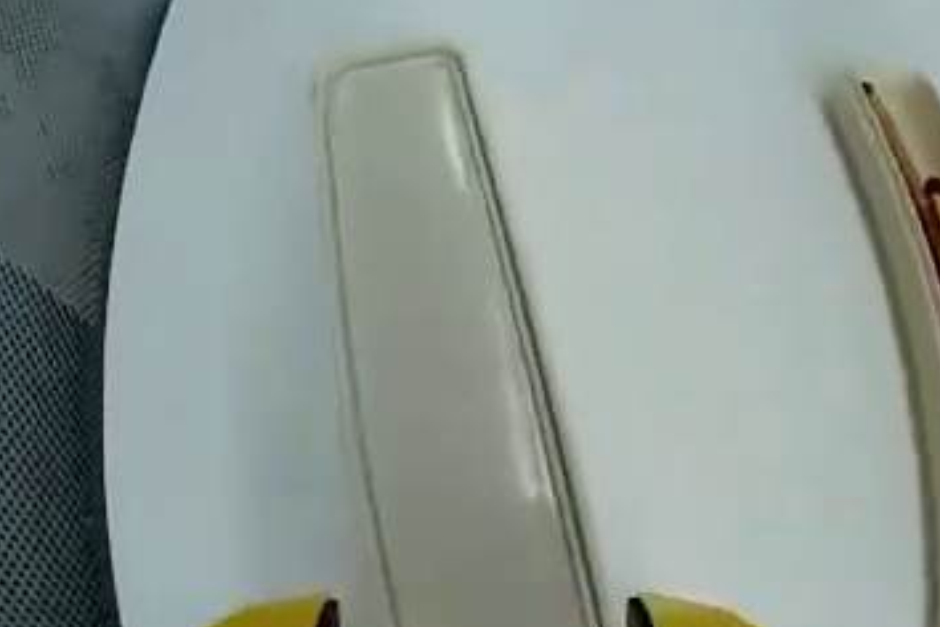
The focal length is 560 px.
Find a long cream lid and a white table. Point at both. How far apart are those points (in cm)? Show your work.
Long cream lid: at (463, 410), depth ≈ 15.1 cm
White table: at (707, 184), depth ≈ 16.9 cm
Offset in the image plane ≈ 10.8 cm
Depth offset = 16.9 - 15.1 = 1.8 cm
Straight-line distance = √(offset in the image plane² + depth offset²) = √(10.8² + 1.8²) = 10.9 cm
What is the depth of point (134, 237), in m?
0.178
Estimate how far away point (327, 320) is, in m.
0.162
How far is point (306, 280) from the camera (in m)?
0.167
